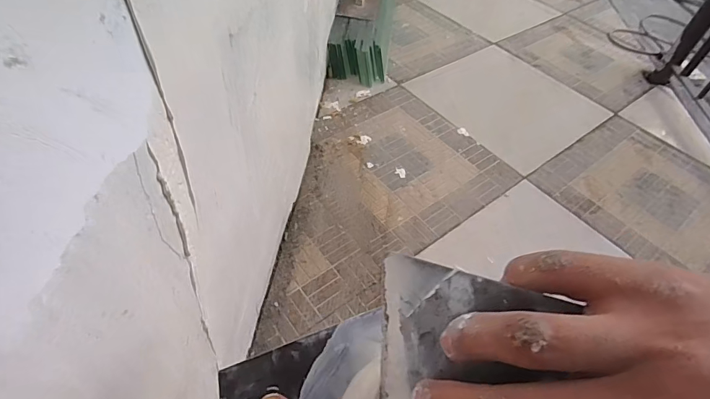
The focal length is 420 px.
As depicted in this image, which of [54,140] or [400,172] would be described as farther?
[400,172]

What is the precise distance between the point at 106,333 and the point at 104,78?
134 mm

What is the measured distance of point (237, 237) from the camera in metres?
0.45

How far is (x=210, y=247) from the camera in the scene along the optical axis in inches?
14.54

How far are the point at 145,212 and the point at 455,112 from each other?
884 mm

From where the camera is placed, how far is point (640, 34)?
134.5 cm

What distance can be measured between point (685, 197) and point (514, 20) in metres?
0.74

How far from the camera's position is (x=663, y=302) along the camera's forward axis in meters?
0.14

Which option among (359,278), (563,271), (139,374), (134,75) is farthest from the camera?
(359,278)

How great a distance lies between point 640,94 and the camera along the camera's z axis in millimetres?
1139

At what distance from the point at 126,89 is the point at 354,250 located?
1.824ft

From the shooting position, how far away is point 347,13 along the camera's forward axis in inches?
42.36

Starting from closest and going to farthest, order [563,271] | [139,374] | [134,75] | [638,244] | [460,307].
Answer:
1. [563,271]
2. [460,307]
3. [134,75]
4. [139,374]
5. [638,244]

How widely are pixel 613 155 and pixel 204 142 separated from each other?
959 millimetres

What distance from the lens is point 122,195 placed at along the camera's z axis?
0.22m

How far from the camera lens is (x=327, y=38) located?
3.157 ft

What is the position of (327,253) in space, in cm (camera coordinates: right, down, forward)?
(-4.8, 9.3, 72.3)

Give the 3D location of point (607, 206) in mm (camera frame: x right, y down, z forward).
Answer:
(511, 12, 855)

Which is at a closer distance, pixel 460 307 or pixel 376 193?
pixel 460 307

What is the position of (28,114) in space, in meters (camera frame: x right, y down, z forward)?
(-0.119, -0.031, 0.148)

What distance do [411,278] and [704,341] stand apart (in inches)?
4.03

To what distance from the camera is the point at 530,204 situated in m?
0.83

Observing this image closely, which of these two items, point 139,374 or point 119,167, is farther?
point 139,374
